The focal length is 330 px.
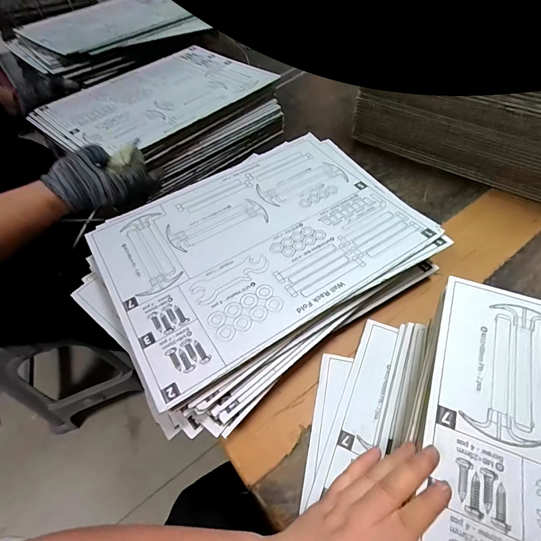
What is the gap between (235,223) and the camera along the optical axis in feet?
1.479

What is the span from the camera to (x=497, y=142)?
50.6cm

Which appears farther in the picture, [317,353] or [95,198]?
[95,198]

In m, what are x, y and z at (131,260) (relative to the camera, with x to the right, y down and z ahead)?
(-0.175, -0.013, 0.412)

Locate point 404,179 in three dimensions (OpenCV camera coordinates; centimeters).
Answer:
(24.3, -16.6, 59.5)

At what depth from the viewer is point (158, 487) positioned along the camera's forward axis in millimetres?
1006

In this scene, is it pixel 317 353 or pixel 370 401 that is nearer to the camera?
pixel 370 401

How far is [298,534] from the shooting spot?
0.236 meters

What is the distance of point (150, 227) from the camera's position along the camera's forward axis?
0.451 m

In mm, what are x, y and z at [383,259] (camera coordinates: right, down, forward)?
(135, -13, 390)

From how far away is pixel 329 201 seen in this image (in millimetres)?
467

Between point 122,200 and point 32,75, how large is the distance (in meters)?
0.989

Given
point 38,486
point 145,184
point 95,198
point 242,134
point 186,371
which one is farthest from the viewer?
point 38,486

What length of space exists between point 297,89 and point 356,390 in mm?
810

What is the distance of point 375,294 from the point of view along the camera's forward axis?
401mm

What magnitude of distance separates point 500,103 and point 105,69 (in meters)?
0.811

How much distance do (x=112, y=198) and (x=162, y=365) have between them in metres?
0.264

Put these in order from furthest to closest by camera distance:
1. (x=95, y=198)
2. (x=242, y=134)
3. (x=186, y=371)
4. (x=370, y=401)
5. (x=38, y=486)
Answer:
(x=38, y=486) → (x=242, y=134) → (x=95, y=198) → (x=370, y=401) → (x=186, y=371)

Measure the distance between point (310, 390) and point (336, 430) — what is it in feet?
0.161

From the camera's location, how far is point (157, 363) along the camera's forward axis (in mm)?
329

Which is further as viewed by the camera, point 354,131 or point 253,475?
point 354,131

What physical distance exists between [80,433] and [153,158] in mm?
979

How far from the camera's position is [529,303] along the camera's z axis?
1.047 feet
